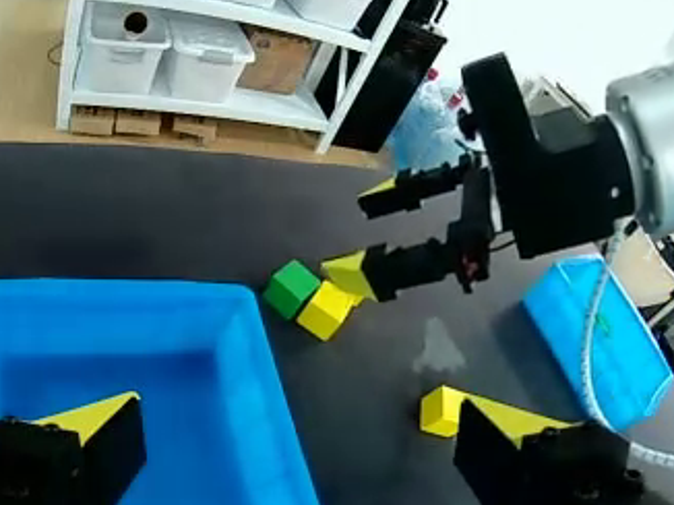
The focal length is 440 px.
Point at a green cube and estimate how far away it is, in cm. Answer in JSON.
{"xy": [290, 286], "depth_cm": 33.6}
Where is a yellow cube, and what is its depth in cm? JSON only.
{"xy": [331, 305], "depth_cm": 33.8}
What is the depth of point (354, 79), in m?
1.683
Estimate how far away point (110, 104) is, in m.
1.405
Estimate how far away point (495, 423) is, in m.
0.087
